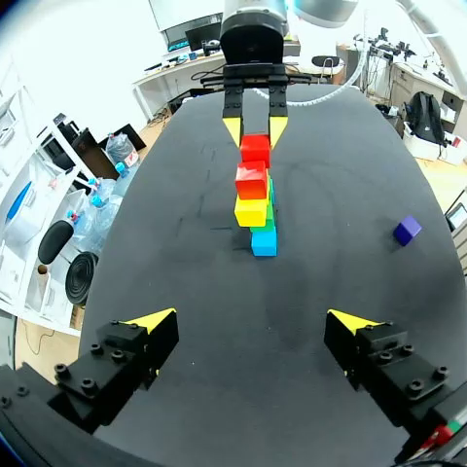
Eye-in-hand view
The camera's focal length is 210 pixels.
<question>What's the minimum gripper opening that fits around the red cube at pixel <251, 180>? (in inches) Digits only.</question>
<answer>1.2</answer>
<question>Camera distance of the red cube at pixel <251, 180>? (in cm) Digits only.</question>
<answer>19.9</answer>
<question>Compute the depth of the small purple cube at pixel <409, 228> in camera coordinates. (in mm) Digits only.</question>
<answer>232</answer>
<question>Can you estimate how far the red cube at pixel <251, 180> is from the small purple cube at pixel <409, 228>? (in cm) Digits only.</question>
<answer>23.5</answer>
